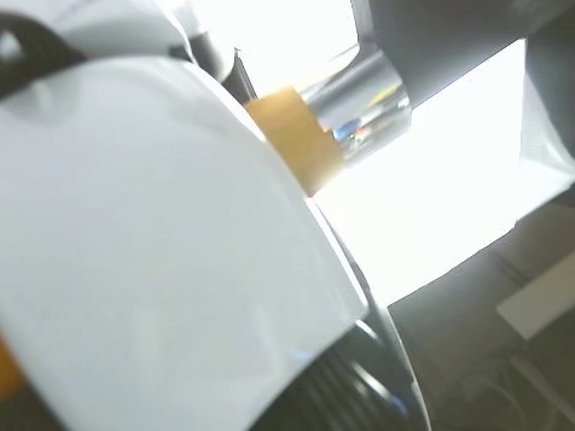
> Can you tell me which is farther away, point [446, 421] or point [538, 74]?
Point [446, 421] is the farther one.
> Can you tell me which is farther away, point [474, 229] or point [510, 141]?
Point [474, 229] is the farther one.
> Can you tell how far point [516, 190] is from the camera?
25.2 inches, roughly.
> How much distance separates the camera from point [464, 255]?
27.7 inches.
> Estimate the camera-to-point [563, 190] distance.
Approximately 26.0 inches.
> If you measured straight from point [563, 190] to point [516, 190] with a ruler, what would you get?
approx 4.2 inches
